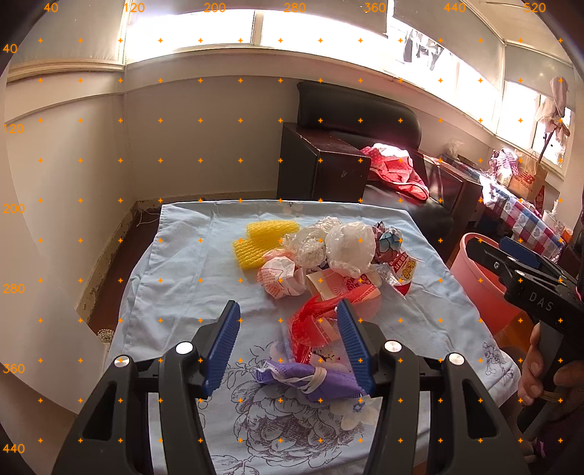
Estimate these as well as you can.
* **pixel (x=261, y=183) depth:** 1.392 m
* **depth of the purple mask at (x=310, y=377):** 0.162 m
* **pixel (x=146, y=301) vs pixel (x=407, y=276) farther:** pixel (x=407, y=276)
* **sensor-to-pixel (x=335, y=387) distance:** 0.160 m
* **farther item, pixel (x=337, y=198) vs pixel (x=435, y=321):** pixel (x=337, y=198)
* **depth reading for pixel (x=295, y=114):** 1.131 m
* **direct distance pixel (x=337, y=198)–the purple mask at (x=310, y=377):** 0.628 m
